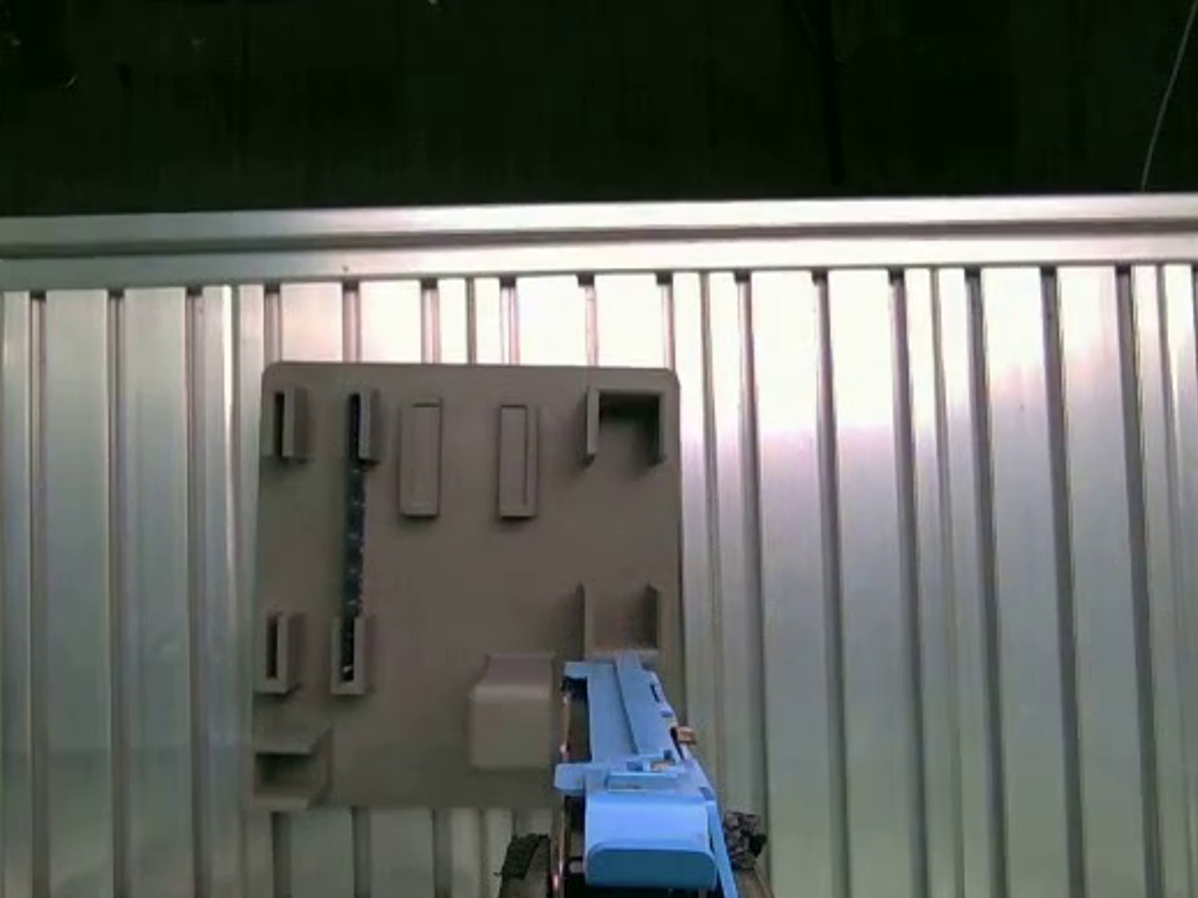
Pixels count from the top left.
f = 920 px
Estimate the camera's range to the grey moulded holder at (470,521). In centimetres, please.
Roughly 44.6 cm from the viewpoint.
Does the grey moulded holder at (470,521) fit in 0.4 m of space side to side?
Yes.
